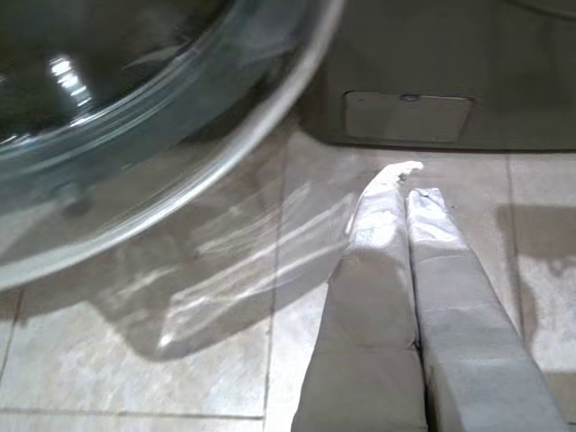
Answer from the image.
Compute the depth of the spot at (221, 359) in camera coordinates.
roughly 58.6 centimeters
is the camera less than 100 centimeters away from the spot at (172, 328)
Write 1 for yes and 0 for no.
1
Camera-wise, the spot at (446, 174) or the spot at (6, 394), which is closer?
the spot at (6, 394)
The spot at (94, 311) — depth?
roughly 60.1 centimeters
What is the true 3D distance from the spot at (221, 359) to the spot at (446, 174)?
roughly 37.4 centimeters
